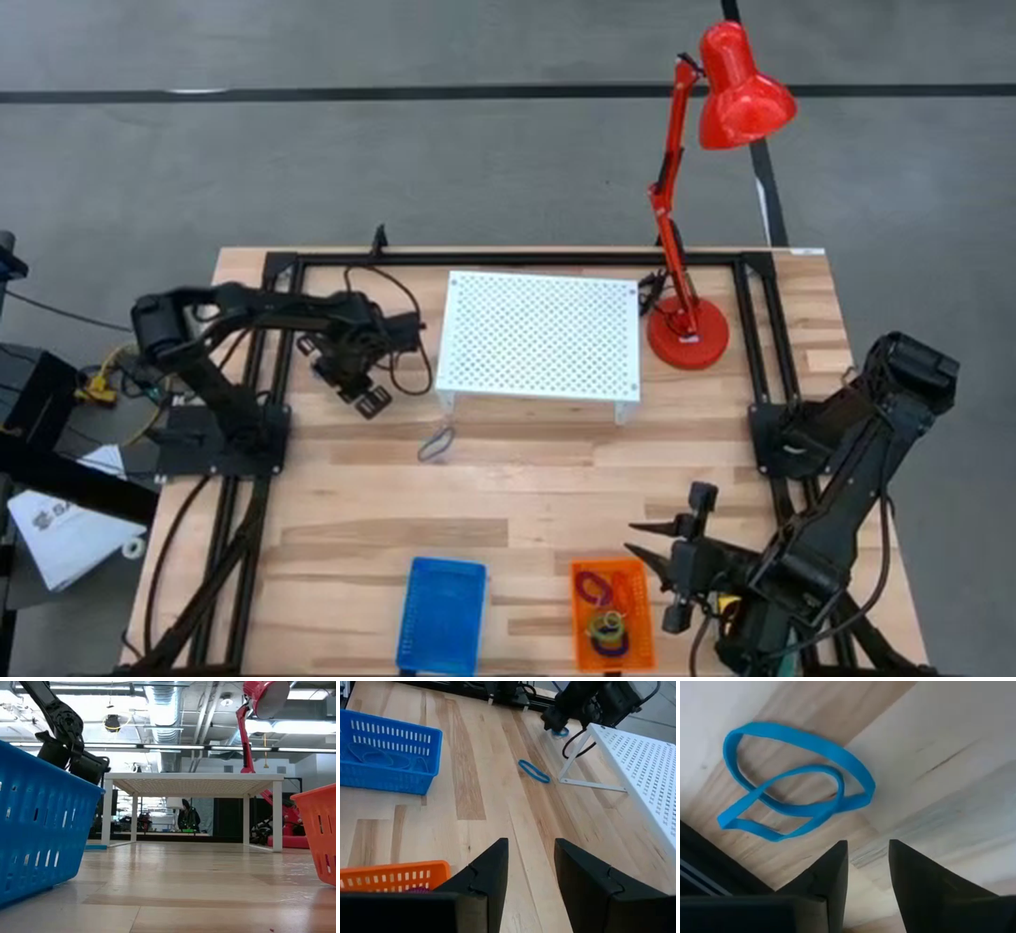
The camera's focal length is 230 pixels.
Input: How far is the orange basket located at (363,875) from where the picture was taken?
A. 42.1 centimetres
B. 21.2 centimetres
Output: B. 21.2 centimetres
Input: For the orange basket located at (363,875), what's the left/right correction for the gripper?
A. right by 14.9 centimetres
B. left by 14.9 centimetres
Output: B. left by 14.9 centimetres
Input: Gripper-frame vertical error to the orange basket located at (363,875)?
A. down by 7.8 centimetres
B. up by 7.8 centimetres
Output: A. down by 7.8 centimetres
